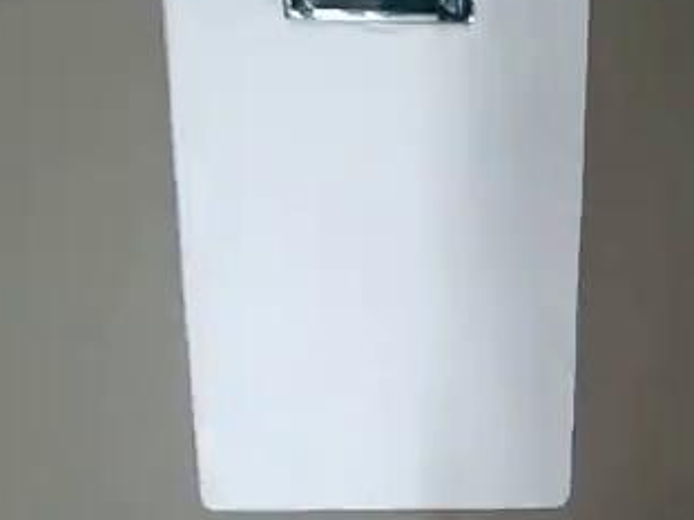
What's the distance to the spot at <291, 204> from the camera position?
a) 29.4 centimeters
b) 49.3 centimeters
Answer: b) 49.3 centimeters
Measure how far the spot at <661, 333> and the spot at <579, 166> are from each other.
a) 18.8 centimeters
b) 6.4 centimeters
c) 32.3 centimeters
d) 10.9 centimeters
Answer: d) 10.9 centimeters
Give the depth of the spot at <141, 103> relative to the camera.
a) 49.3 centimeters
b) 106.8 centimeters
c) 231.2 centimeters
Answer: a) 49.3 centimeters
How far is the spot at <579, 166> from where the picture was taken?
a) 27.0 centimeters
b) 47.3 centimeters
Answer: b) 47.3 centimeters
